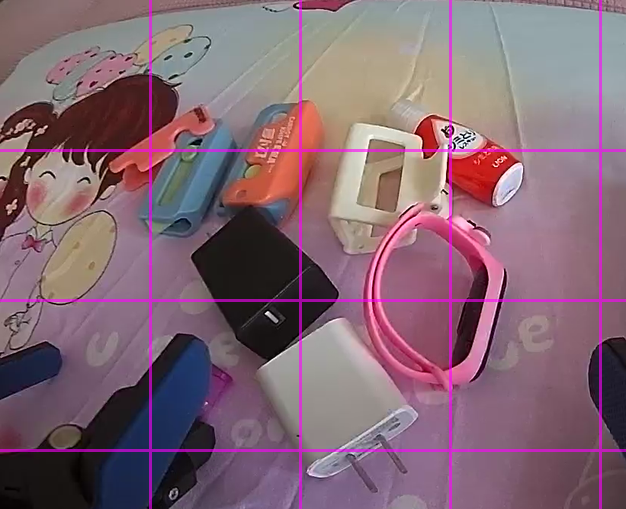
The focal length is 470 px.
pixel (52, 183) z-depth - 12.1 inches
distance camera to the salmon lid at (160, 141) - 10.2 inches
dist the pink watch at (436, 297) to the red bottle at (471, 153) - 2.6 inches
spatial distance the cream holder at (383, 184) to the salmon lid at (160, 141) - 5.5 inches
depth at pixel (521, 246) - 7.0 inches
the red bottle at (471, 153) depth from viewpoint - 7.5 inches
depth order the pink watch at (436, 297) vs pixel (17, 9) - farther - Pixel (17, 9)
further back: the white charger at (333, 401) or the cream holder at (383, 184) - The cream holder
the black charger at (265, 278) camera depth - 7.0 inches
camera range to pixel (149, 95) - 12.6 inches
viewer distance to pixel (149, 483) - 3.3 inches
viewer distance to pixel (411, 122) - 8.5 inches
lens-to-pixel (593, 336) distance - 5.9 inches
